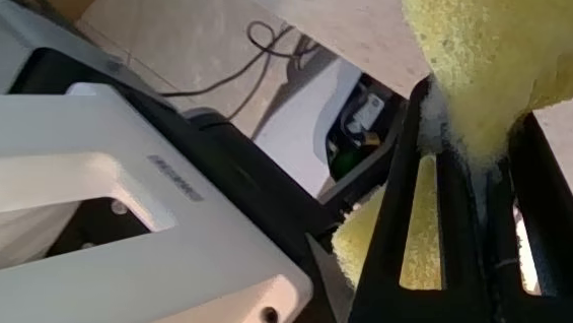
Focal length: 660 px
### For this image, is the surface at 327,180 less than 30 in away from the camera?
nope

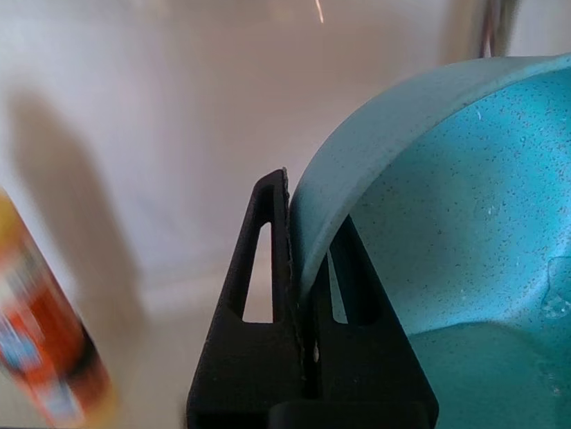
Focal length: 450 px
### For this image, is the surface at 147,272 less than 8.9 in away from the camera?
nope

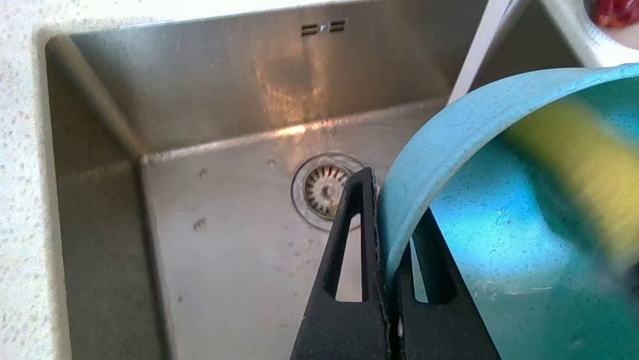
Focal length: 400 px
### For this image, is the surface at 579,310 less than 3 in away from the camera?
nope

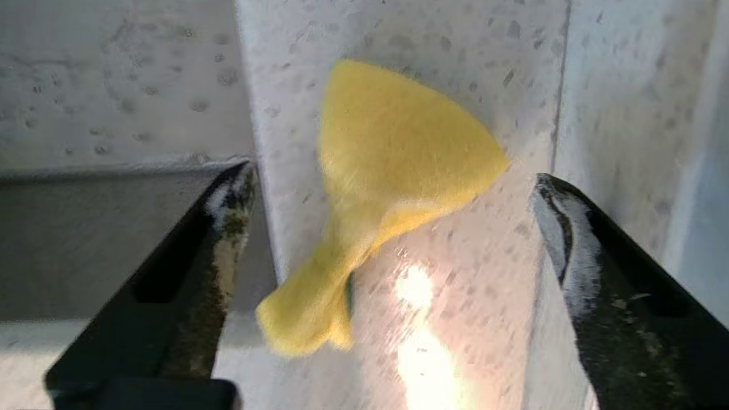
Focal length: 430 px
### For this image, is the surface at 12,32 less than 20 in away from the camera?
yep

